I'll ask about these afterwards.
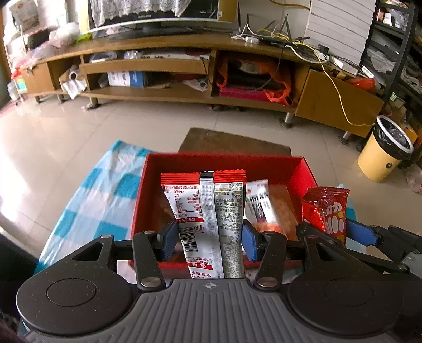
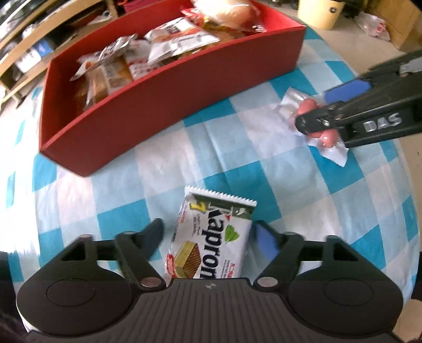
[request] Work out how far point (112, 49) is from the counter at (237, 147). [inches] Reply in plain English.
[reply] Between point (112, 49) and the counter at (237, 147), the distance is 6.8 inches.
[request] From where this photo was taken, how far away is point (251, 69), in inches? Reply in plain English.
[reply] From where the picture was taken, point (251, 69) is about 6.8 inches away.
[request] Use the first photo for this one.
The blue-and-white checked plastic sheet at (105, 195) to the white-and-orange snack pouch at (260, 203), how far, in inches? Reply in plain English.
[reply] The segment joining the blue-and-white checked plastic sheet at (105, 195) and the white-and-orange snack pouch at (260, 203) has a length of 10.6 inches.
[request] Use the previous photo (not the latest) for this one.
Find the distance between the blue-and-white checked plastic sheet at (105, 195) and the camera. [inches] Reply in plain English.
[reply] The z-distance from the camera to the blue-and-white checked plastic sheet at (105, 195) is 12.8 inches.
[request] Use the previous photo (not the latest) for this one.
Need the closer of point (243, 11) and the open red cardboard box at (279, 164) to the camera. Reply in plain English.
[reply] Comparing point (243, 11) with the open red cardboard box at (279, 164), the nearer to the camera is the open red cardboard box at (279, 164).
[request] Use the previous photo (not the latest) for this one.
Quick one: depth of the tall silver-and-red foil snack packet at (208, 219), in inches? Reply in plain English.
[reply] The tall silver-and-red foil snack packet at (208, 219) sits 5.3 inches from the camera.
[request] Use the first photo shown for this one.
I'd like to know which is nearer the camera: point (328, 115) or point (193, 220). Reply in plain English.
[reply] Looking at point (328, 115) and point (193, 220), the camera sits closer to point (193, 220).
